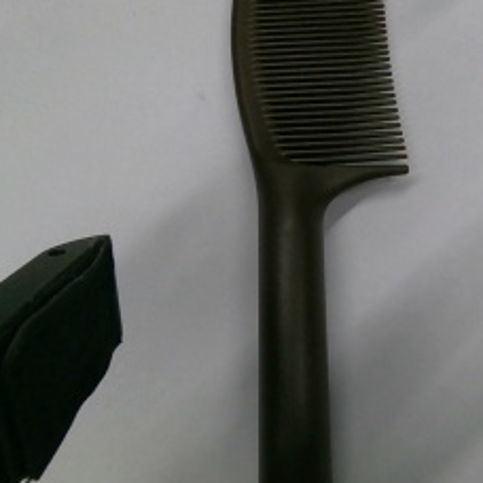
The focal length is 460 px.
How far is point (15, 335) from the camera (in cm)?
6.5
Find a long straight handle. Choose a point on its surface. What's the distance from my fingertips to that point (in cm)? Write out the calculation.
Where the fingertips would meet: at (340, 262), depth ≈ 11.2 cm
Long straight handle: at (297, 475), depth ≈ 11.7 cm
Forward = object depth - fingertip depth = 11.7 - 11.2 = 0.5 cm
Right of the fingertips ≈ -1.0 cm
Down from the fingertips ≈ 5.5 cm
Straight-line distance = √(forward² + right² + down²) = √(0.5² + (-1.0)² + 5.5²) = 5.6 cm
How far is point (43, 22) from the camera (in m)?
0.170
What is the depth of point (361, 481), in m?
0.125
